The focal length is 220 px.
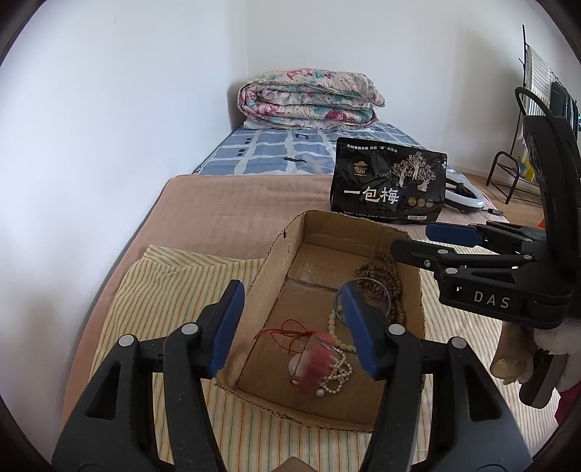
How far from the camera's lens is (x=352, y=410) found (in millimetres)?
161

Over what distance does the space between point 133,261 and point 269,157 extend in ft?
1.755

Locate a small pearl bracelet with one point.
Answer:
(338, 374)

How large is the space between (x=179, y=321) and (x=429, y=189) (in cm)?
47.4

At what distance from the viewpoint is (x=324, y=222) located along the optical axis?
33.0cm

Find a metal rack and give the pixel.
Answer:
[516,171]

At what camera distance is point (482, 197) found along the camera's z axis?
474 mm

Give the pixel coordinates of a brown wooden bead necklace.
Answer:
(390,281)

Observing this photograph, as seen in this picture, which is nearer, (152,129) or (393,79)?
(152,129)

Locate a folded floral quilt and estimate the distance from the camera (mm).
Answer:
[309,100], 969 mm

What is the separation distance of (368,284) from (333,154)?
0.585m

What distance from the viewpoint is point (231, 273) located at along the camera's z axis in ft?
0.992

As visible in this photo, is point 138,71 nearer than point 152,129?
Yes

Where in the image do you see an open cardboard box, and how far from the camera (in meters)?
[280, 261], 0.280 meters

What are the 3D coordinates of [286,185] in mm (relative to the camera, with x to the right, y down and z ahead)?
(-10, -102, 514)

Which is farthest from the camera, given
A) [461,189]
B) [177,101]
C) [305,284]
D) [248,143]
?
[248,143]

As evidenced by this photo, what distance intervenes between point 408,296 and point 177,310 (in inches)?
11.32

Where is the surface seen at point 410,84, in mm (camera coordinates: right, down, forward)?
(882, -1073, 1223)

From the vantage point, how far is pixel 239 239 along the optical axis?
0.368 m

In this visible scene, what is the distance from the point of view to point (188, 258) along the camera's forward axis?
1.046 feet

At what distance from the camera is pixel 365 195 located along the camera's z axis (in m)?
0.397

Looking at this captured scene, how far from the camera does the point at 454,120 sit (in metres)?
1.341

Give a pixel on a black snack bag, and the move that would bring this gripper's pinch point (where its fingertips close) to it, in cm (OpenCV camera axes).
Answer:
(389, 185), offset (18.6, -11.7, 26.1)
